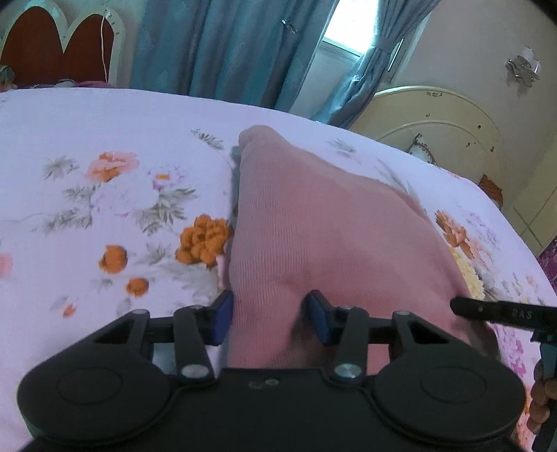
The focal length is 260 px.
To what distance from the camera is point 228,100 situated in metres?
1.17

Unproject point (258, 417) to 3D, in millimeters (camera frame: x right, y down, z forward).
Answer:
(-3, 40, 45)

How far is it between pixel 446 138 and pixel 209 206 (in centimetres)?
172.9

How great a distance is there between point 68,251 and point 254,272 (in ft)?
0.47

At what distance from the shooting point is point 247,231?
0.17 m

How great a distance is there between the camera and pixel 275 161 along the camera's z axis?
0.700 feet

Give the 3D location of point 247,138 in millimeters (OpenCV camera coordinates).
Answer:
(-27, -99, 254)

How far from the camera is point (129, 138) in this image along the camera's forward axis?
0.27 m

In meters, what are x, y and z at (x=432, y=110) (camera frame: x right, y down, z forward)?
(0.971, -0.748, 1.221)

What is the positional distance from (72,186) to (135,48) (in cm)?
125.2

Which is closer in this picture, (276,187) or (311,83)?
(276,187)

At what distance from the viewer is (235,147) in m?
0.33

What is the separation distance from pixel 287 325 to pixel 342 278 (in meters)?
0.05

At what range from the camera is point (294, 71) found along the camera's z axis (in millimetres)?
1037

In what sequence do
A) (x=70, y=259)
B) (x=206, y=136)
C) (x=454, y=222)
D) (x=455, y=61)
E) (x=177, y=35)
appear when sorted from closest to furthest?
(x=70, y=259), (x=206, y=136), (x=454, y=222), (x=177, y=35), (x=455, y=61)

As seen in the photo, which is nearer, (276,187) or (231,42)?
(276,187)

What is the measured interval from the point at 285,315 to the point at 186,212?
0.421 feet

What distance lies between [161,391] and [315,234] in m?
0.15

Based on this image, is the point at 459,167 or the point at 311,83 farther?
the point at 459,167

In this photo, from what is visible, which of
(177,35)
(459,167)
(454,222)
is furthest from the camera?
(459,167)

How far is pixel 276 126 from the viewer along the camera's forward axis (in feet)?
1.36

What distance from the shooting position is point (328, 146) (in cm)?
41.7

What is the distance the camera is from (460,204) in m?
0.49
